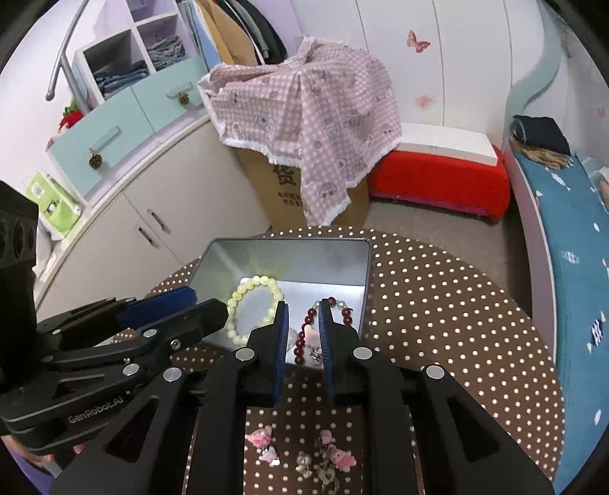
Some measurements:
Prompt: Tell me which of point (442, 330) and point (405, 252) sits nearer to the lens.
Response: point (442, 330)

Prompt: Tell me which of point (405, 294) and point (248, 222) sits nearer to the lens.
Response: point (405, 294)

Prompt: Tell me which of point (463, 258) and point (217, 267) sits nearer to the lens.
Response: point (217, 267)

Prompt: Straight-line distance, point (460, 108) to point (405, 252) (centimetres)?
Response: 127.4

